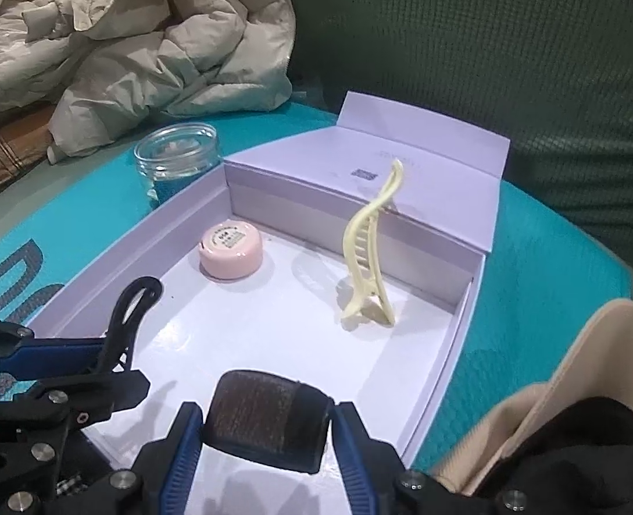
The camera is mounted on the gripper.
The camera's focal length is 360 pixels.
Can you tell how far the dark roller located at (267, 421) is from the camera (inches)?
4.0 inches.
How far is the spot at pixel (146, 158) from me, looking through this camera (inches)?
11.5 inches.
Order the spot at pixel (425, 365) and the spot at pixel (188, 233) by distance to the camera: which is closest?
The spot at pixel (425, 365).
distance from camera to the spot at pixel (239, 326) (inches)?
9.5 inches.
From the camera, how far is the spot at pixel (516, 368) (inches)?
8.9 inches.
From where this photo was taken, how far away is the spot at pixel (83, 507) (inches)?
1.9 inches.
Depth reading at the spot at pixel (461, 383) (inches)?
8.7 inches.
